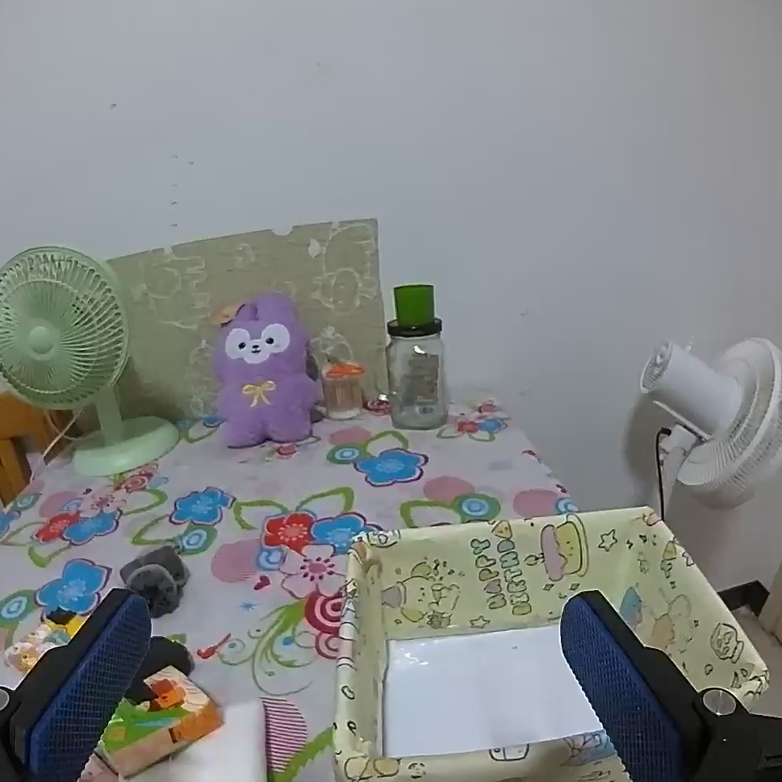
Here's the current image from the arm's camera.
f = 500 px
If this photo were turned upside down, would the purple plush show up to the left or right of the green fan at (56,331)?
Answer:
left
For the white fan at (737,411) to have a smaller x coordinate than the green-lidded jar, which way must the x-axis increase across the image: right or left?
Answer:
left
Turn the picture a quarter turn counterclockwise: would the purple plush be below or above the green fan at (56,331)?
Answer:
above
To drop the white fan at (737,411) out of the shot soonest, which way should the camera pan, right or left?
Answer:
left
